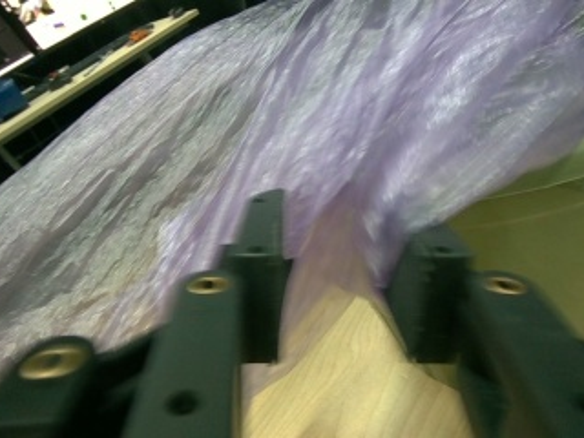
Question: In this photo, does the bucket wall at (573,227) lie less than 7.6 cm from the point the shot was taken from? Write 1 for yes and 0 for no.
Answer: 0

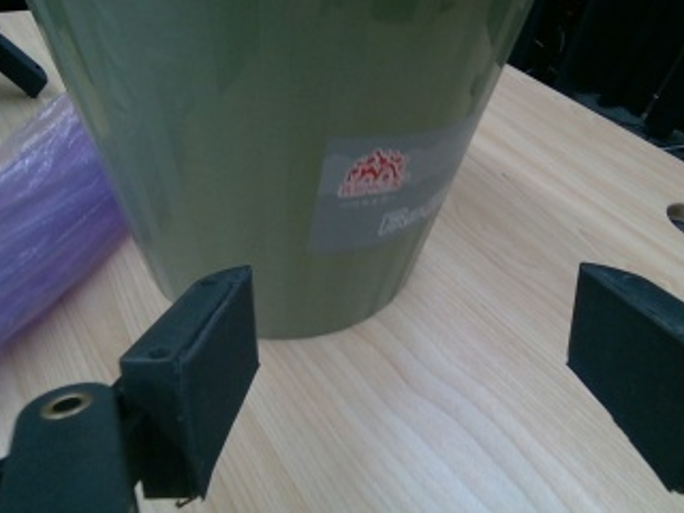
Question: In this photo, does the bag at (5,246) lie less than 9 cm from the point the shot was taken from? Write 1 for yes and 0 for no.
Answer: 0

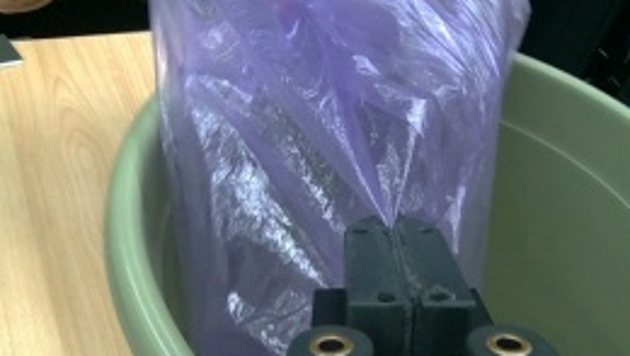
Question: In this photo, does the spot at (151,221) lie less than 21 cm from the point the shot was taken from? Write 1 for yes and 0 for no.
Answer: 1

